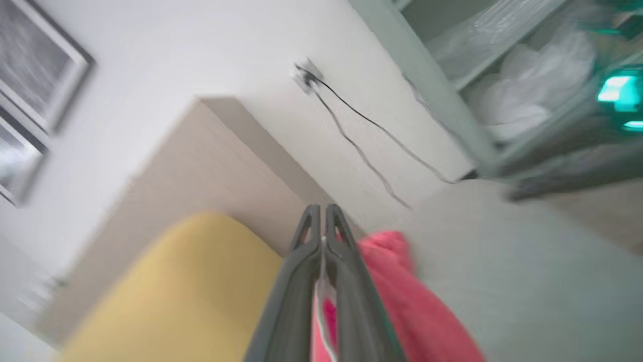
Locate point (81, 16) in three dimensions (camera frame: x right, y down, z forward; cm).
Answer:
(-74.2, -54.0, 70.0)

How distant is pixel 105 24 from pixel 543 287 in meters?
1.173

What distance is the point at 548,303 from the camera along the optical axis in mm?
235

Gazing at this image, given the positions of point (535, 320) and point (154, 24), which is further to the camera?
point (154, 24)

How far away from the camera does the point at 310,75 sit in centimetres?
70.6

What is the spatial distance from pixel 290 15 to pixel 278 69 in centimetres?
14.7

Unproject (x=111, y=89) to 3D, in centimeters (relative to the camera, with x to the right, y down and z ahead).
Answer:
(-67.4, -32.8, 75.6)

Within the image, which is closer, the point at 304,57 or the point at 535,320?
the point at 535,320

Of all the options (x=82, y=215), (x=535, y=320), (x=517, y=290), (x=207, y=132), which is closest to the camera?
(x=535, y=320)

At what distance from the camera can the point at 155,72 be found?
73.4cm

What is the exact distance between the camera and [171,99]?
756 millimetres

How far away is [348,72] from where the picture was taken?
2.343 feet

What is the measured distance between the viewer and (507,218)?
362 millimetres

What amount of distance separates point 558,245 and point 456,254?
12.7 centimetres

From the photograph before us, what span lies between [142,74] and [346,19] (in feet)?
2.102

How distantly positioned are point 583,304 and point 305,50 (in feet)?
2.506

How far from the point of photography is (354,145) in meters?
0.781

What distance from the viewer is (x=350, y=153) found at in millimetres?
792

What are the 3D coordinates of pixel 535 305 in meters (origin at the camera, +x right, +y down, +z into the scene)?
(0.221, 0.118, 0.242)

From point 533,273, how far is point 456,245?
0.414 ft

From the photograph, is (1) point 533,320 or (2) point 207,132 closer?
(1) point 533,320

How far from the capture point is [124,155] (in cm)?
81.3

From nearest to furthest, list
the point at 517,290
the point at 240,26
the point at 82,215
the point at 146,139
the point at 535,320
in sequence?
the point at 535,320, the point at 517,290, the point at 240,26, the point at 146,139, the point at 82,215
